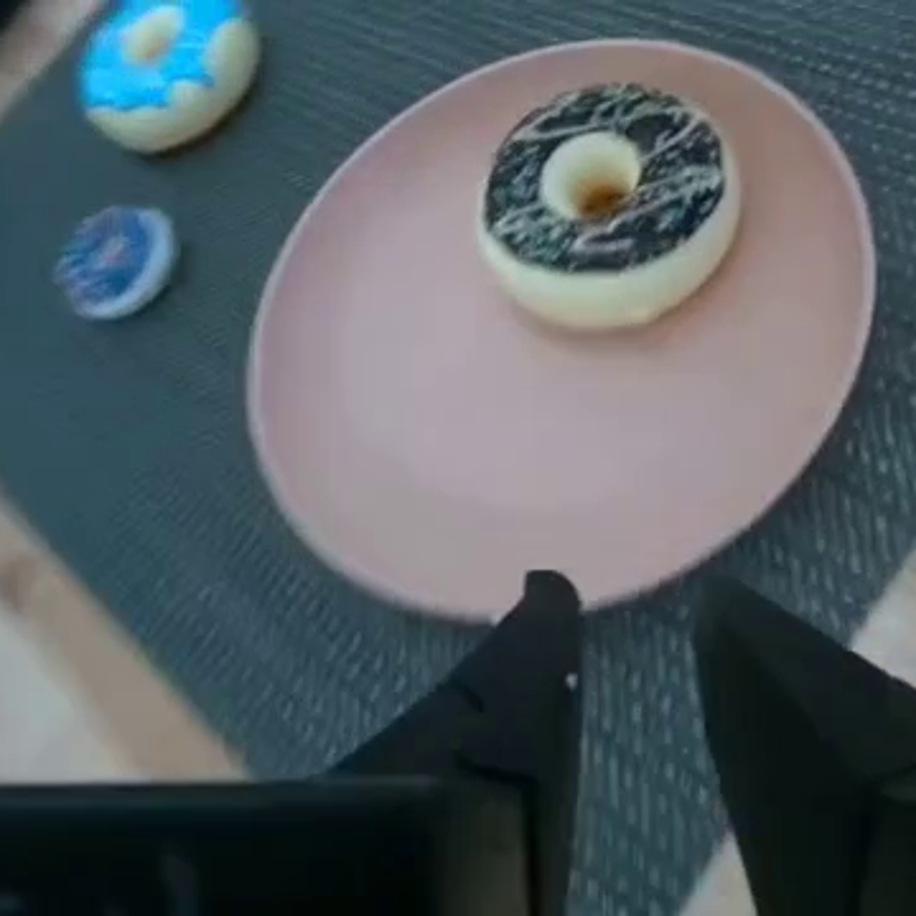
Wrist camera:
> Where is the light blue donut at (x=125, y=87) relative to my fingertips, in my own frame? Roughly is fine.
204 millimeters to the left / 84 millimeters up / 302 millimeters forward
